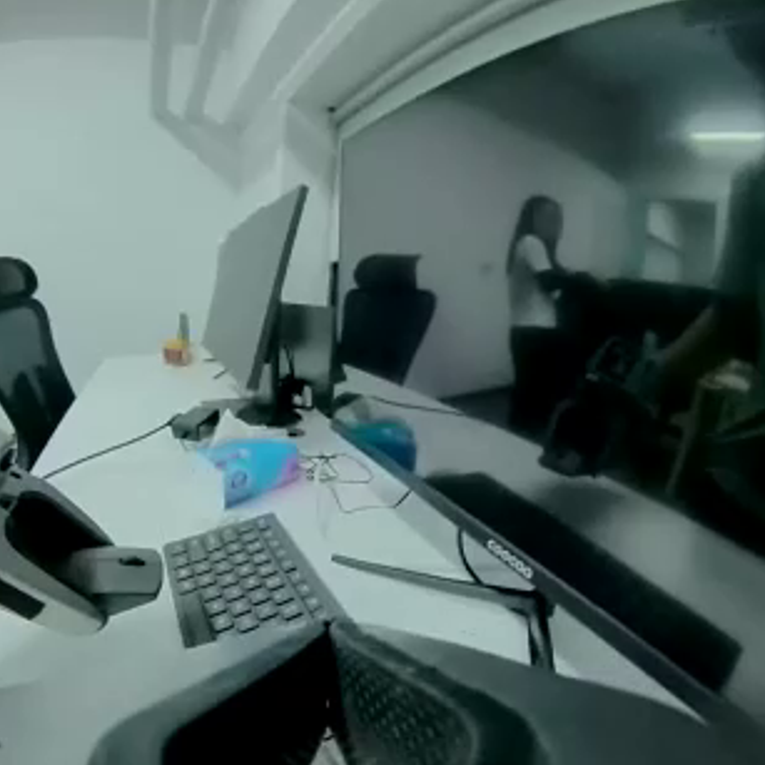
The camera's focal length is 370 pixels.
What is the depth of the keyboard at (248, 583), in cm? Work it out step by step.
Actual size: about 12.9 cm
Edges: (175, 605), (307, 566)
Size in the image = sqrt((307 - 175)^2 + (605 - 566)^2) = 138 px
Distance = focal length * actual size / size in the image = 370 * 12.9 / 138 = 34.6 cm
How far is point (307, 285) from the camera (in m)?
1.436
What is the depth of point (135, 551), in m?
0.263
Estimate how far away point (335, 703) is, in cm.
9.7
